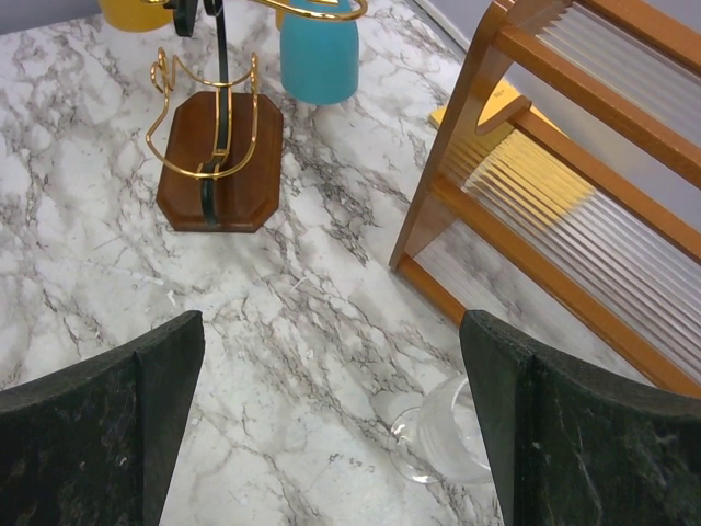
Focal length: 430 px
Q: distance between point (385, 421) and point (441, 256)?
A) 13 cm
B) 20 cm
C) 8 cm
B
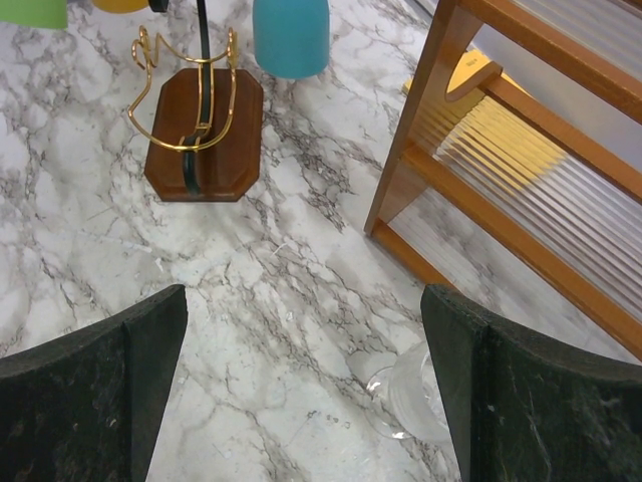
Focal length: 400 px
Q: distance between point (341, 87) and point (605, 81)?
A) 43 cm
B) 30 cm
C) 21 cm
A
